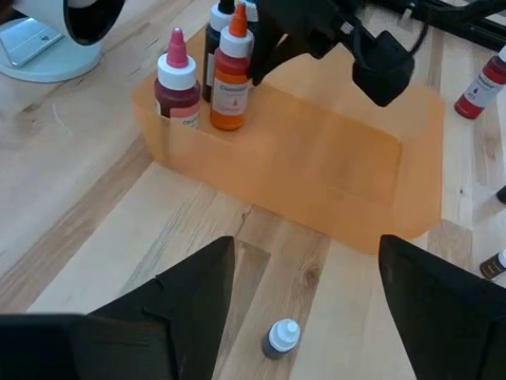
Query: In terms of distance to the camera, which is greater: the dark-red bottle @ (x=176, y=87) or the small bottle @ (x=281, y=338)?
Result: the dark-red bottle
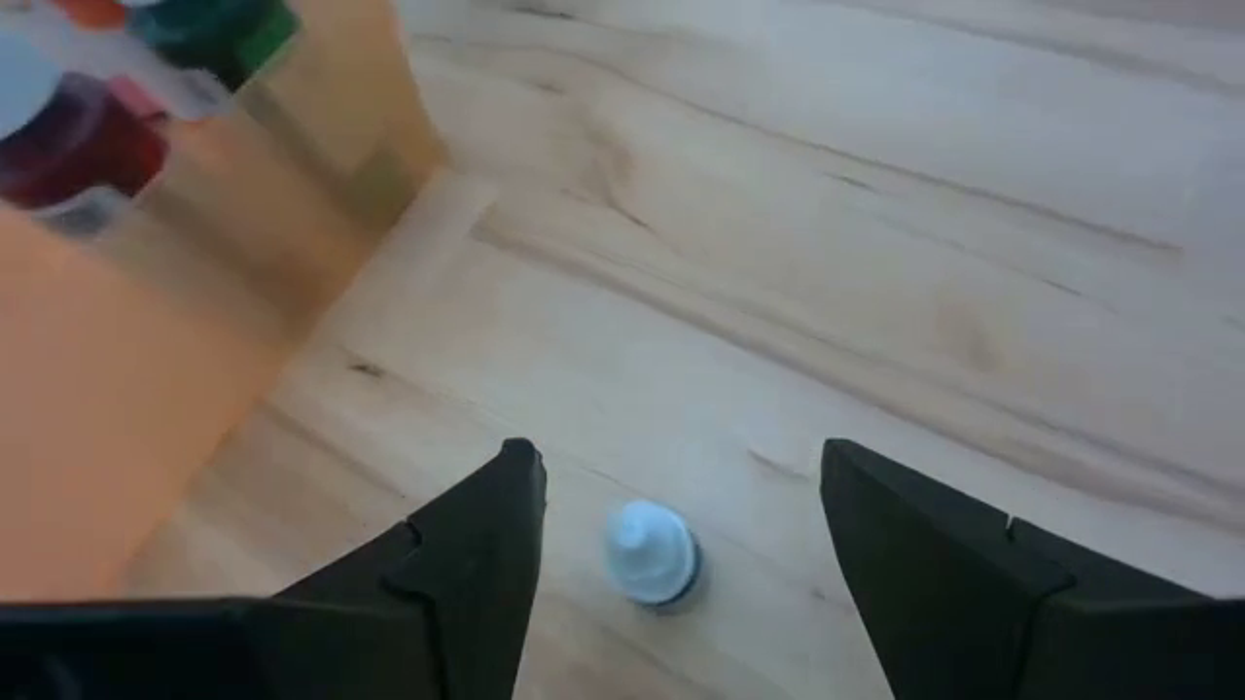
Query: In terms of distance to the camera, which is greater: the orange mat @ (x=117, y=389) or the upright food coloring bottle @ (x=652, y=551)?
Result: the orange mat
